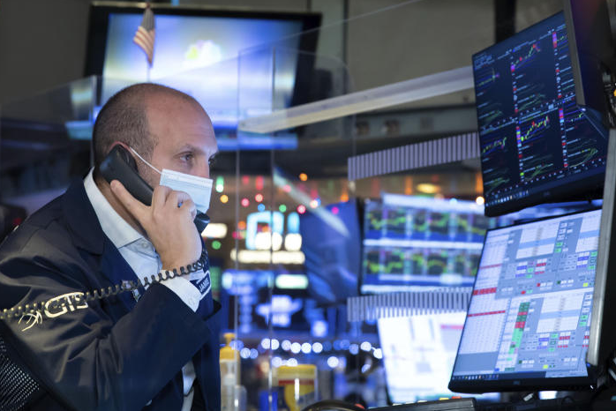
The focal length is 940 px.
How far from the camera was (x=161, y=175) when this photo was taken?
2.16m

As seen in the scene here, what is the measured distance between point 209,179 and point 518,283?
0.78 meters

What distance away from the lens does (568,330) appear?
172 centimetres

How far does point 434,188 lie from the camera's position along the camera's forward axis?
318cm

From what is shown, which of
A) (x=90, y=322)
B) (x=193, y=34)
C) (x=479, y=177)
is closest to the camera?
(x=90, y=322)

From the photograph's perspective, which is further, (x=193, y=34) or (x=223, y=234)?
(x=193, y=34)

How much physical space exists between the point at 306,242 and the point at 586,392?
1.72 m

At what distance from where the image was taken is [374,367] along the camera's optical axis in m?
3.27

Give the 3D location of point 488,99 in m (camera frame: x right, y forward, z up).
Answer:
(0.42, 2.22, 0.25)

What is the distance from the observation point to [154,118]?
2.21 m

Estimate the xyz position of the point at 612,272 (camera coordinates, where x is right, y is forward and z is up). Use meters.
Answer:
(0.42, 1.33, -0.09)

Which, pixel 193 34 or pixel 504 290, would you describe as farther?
pixel 193 34

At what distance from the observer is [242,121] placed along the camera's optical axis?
3.46 m

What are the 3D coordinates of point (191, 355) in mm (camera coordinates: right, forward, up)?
(-216, 1746, -280)

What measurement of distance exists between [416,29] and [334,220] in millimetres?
743

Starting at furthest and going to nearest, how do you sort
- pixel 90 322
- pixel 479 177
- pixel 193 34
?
pixel 193 34 > pixel 479 177 > pixel 90 322

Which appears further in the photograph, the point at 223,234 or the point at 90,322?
the point at 223,234

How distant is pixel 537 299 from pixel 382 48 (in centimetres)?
186

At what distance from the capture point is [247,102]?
3.40 m

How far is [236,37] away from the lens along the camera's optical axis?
214 inches

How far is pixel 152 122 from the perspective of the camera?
2.20m

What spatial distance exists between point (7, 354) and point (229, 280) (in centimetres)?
171

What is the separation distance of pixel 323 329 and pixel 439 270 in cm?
46
